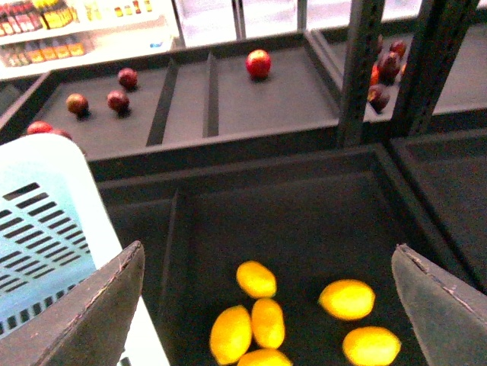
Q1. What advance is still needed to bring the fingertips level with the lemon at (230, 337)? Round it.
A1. Looks like 21 centimetres.

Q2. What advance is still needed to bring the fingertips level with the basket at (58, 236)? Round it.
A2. Looks like 17 centimetres.

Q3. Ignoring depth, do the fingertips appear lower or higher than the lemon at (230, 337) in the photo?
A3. In the photo, the fingertips appear higher than the lemon at (230, 337).

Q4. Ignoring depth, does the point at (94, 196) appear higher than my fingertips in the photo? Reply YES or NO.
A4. YES.

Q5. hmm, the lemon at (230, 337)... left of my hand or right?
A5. From what I can see, left.

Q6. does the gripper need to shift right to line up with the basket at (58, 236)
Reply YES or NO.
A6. NO

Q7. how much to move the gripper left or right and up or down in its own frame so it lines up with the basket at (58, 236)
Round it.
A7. The gripper should go 20 centimetres left and 14 centimetres down.

